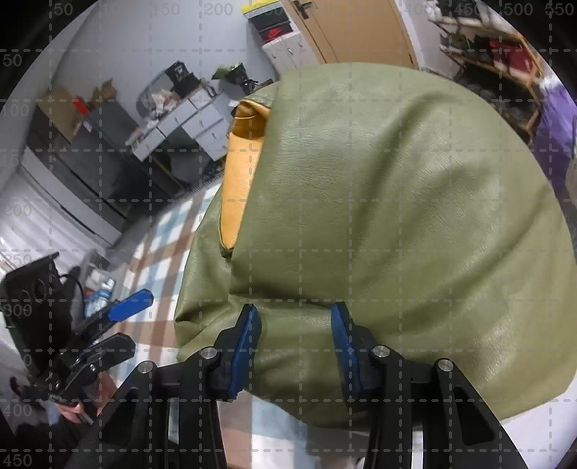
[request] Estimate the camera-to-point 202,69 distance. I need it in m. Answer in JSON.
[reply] {"estimate_m": 1.24}
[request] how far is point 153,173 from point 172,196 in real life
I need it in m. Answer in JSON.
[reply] {"estimate_m": 0.29}
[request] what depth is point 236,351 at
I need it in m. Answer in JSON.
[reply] {"estimate_m": 0.09}
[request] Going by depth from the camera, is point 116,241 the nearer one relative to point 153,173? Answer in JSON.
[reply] {"estimate": false}
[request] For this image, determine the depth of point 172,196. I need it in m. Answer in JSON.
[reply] {"estimate_m": 1.82}
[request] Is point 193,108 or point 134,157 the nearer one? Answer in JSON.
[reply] {"estimate": "point 193,108"}
